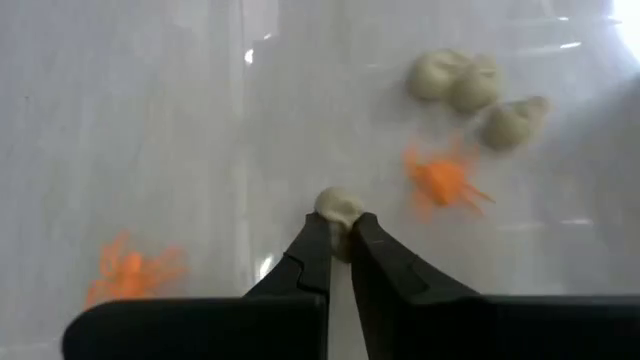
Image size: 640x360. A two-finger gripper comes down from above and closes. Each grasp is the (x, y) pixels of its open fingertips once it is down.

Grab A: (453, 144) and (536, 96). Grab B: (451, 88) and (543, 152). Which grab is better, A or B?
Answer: A

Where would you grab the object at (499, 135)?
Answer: [[371, 49], [571, 161]]

